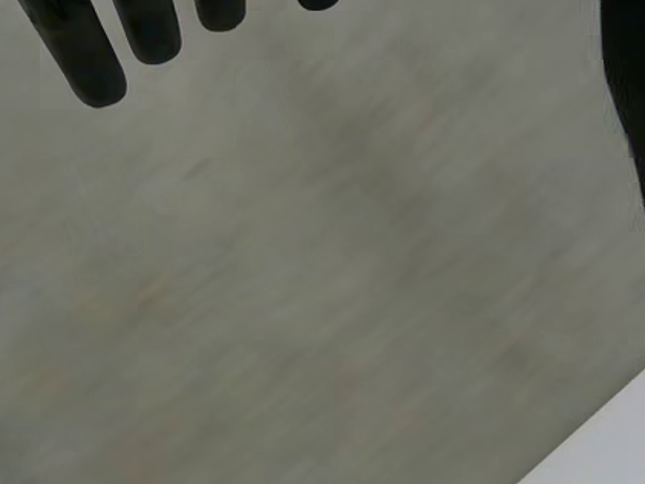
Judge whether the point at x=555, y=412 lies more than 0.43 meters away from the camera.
Yes

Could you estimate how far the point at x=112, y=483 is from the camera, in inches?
That's 24.4 inches.

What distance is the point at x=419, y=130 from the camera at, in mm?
Roughly 683 millimeters.

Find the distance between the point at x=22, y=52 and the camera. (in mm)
The point at x=22, y=52 sits about 643 millimeters away.

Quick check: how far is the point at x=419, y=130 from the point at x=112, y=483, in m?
Roughly 0.500 meters.

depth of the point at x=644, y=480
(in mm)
Depth: 519 millimeters.

